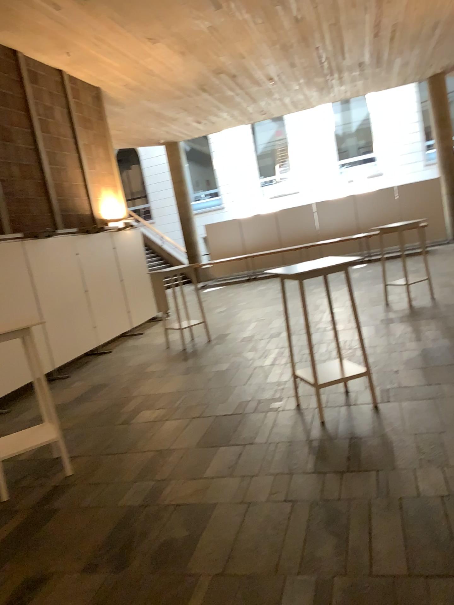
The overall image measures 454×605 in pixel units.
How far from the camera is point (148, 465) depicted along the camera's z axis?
367cm

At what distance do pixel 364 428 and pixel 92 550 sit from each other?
2.01m

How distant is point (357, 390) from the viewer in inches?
174

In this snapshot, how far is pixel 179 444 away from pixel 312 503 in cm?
141

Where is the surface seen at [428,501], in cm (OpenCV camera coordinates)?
(106, 108, 264)

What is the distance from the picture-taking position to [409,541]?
235 centimetres

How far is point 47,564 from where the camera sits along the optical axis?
2.69 meters

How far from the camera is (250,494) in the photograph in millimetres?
3029

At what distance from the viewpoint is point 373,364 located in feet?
16.2

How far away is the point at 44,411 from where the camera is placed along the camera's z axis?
3768mm

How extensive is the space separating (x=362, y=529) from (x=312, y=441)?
109cm

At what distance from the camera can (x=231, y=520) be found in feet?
9.14

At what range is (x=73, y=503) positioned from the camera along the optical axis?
3301 millimetres

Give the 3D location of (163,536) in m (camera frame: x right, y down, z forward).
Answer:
(-0.34, 1.31, 2.74)

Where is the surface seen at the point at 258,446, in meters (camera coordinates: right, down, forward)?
(0.23, 1.10, 3.66)
